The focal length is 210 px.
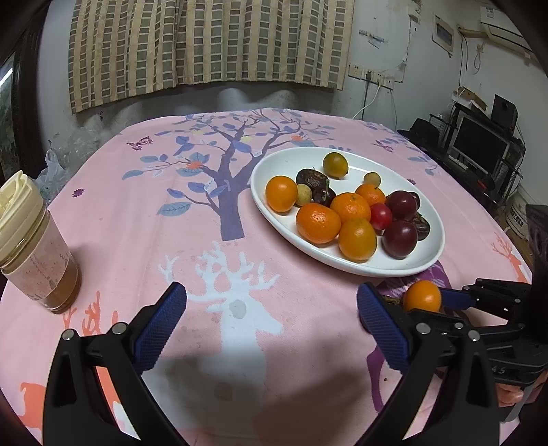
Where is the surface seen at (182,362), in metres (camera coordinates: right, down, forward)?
(-0.062, 0.096, 0.116)

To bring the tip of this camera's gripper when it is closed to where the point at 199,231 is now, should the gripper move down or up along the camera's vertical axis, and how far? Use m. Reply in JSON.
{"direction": "up", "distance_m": 0.029}

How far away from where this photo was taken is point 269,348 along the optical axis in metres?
0.133

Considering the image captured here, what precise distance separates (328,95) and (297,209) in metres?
1.037

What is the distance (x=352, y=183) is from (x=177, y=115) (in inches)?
37.73

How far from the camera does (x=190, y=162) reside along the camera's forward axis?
323 mm

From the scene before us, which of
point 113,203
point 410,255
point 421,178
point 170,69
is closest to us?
point 410,255

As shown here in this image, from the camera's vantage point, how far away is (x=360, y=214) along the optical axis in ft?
0.647

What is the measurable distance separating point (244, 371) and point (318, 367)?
0.172 feet

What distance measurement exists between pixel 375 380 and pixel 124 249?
0.259 metres

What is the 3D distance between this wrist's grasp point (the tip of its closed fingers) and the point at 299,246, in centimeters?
4.8

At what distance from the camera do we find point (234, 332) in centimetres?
14.0

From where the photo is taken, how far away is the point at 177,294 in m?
0.099

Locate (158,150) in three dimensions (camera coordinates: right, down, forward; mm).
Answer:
(-221, -148, 353)

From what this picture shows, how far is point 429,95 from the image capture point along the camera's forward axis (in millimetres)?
931

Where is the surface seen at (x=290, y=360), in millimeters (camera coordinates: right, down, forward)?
(14, 95, 127)

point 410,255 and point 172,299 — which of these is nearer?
point 172,299

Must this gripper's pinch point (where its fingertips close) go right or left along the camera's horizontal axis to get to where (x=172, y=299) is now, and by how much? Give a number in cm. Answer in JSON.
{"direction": "left", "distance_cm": 4.9}

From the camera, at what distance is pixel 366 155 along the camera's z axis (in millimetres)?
417

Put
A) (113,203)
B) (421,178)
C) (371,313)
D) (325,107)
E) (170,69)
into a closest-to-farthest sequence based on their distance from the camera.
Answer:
(371,313) < (113,203) < (421,178) < (170,69) < (325,107)

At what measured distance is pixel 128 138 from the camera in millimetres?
400

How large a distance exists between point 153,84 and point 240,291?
0.923 meters

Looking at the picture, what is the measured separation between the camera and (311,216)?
18.4cm

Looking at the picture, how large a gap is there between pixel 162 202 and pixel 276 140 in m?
0.269

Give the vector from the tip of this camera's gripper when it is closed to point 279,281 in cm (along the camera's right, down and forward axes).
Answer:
(0.8, 1.3, 4.5)

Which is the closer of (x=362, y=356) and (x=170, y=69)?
(x=362, y=356)

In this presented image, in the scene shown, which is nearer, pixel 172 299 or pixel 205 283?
pixel 172 299
